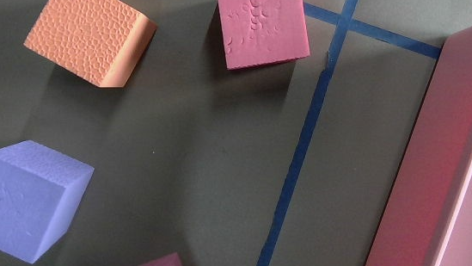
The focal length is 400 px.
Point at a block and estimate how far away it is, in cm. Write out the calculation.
Position in the image: (28, 187)
Endpoints: (2, 250), (46, 147)
Size in pixels = sqrt((46 - 2)**2 + (250 - 147)**2) = 112 px
Actual size ~ 8.1 cm
Depth = focal length * actual size / size in pixels = 400 * 8.1 / 112 = 28.9 cm
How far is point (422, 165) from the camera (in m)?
0.303
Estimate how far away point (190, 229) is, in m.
0.338
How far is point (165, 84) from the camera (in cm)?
33.7
